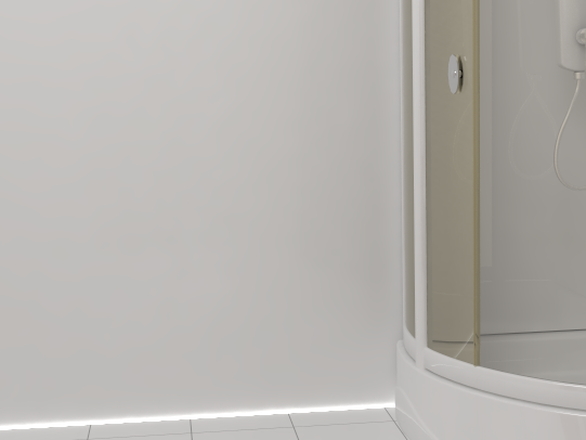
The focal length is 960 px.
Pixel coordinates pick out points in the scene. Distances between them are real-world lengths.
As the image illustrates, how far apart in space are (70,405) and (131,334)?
316 millimetres

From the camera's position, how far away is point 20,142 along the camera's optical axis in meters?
3.06

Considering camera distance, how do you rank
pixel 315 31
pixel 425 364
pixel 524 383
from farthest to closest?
pixel 315 31 → pixel 425 364 → pixel 524 383

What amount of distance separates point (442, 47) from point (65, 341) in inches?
60.5

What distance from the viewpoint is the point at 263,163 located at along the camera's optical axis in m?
3.17

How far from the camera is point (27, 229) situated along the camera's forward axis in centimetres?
310

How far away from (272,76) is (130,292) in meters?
0.85

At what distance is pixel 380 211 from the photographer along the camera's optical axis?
3.25 m

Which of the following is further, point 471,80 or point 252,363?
point 252,363

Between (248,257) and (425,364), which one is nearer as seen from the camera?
(425,364)

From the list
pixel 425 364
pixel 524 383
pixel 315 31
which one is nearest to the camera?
pixel 524 383

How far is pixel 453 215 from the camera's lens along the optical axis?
275cm

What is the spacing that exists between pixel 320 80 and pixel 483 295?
3.01 feet

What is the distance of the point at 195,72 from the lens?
3.10 metres

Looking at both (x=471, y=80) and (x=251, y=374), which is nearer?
(x=471, y=80)

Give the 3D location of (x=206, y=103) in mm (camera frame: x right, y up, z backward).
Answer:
(-283, 380, -3120)

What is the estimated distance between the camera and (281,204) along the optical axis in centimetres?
320

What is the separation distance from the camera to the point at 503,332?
3.33m

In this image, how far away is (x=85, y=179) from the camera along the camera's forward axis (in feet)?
10.2

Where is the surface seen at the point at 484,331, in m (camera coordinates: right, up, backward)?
(0.65, -0.38, -3.32)

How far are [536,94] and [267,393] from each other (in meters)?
1.35

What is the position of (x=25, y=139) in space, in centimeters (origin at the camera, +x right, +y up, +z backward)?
(-86, 26, -306)

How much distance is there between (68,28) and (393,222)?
124 centimetres
